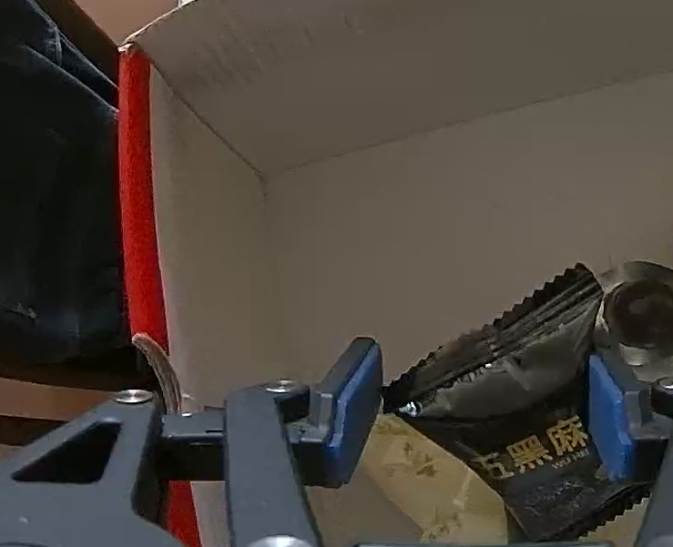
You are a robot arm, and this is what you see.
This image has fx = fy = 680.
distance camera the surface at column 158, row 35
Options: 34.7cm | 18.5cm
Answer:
18.5cm
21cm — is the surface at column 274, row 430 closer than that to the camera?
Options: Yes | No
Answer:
Yes
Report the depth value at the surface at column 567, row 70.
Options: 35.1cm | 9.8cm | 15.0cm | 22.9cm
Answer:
22.9cm
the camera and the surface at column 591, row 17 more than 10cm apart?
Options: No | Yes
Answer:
Yes
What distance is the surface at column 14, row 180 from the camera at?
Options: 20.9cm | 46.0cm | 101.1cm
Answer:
46.0cm
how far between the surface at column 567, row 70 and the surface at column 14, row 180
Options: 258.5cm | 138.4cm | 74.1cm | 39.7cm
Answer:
39.7cm
